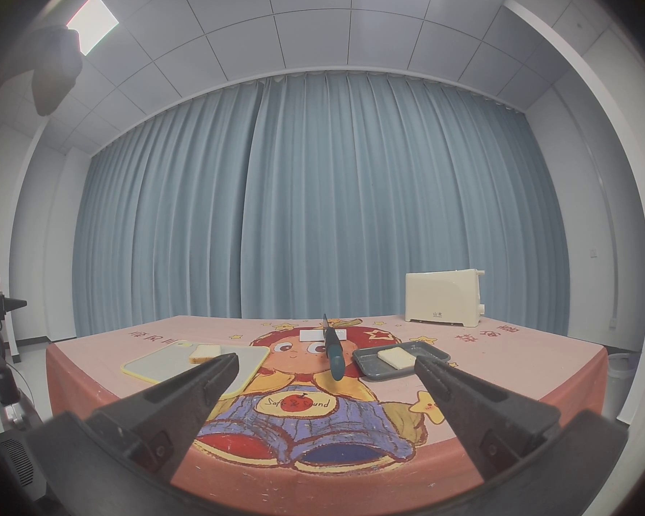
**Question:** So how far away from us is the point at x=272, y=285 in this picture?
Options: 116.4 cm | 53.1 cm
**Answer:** 116.4 cm

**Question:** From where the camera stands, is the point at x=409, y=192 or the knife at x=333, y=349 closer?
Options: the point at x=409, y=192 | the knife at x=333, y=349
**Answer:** the knife at x=333, y=349

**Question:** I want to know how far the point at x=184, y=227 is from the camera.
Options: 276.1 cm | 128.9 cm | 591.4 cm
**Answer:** 128.9 cm

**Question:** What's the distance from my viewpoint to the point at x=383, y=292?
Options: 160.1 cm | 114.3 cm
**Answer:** 114.3 cm

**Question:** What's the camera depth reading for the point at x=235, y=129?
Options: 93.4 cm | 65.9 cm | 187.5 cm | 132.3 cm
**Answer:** 132.3 cm

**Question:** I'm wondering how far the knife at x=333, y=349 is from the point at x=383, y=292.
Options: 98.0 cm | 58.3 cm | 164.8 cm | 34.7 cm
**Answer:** 98.0 cm

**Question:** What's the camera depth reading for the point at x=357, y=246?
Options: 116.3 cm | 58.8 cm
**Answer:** 116.3 cm

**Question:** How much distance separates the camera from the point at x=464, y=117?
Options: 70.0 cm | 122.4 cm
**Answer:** 122.4 cm

